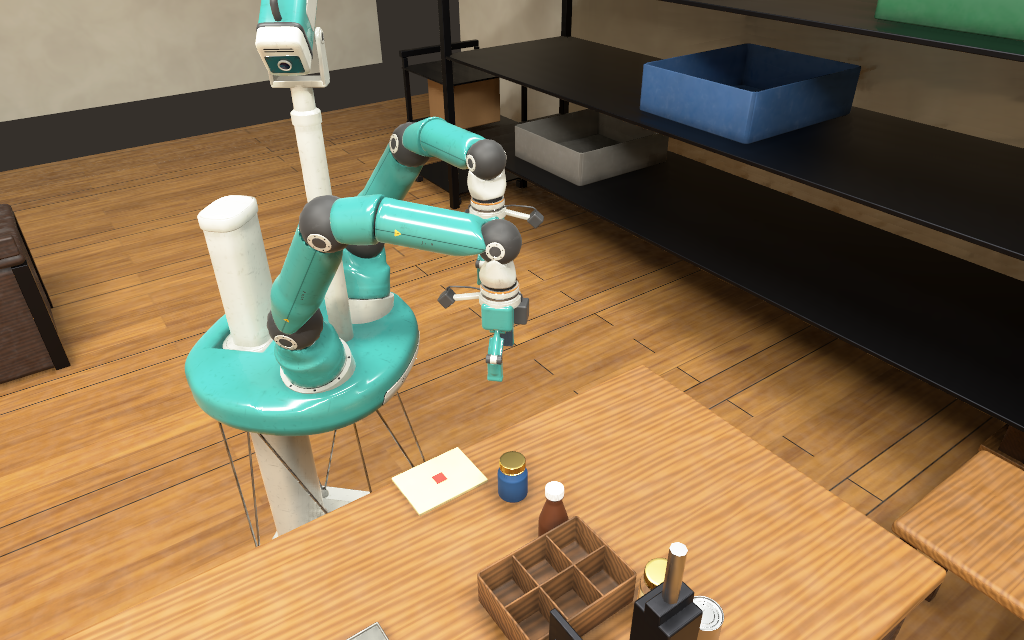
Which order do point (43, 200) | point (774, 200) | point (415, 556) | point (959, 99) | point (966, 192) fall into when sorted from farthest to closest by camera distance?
1. point (43, 200)
2. point (774, 200)
3. point (959, 99)
4. point (966, 192)
5. point (415, 556)

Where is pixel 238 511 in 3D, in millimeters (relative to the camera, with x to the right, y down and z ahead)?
(-954, 668, 2468)

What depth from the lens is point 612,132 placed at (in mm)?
4316

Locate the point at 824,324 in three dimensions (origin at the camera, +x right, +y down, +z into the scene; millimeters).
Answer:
(1142, 16, 2583)

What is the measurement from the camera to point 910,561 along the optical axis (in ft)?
4.190

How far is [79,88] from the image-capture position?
21.725 feet

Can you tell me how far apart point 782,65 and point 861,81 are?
492 millimetres

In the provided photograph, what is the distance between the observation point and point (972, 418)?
2846 millimetres

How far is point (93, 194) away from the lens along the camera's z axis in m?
4.920

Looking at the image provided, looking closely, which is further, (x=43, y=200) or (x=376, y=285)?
(x=43, y=200)

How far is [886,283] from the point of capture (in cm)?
283.2

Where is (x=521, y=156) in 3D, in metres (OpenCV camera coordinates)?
(0.055, -0.940, 4.065)

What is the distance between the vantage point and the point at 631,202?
11.621 feet

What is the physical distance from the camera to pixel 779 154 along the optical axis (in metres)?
2.657

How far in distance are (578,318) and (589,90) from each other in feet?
3.655

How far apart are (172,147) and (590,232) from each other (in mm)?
3640

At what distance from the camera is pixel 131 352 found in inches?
129.64

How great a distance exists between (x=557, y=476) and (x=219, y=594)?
66.5 centimetres

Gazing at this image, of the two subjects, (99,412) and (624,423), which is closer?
(624,423)

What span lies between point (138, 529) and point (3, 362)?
1.239m

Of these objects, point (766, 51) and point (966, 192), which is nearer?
point (966, 192)

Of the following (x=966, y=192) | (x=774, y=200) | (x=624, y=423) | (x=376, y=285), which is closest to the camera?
(x=624, y=423)

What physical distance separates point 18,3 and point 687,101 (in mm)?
6188
